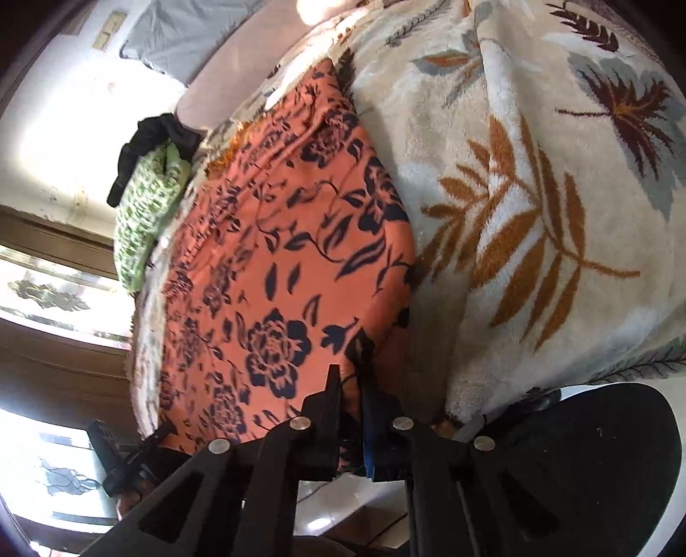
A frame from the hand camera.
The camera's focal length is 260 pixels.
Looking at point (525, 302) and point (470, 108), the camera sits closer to point (525, 302).
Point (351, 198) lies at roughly 0.184m from the camera.
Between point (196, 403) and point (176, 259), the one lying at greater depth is point (176, 259).
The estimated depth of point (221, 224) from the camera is 0.336m.
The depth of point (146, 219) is 0.587m.
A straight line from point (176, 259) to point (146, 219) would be 0.333m long.
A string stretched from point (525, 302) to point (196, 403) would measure 0.364m.
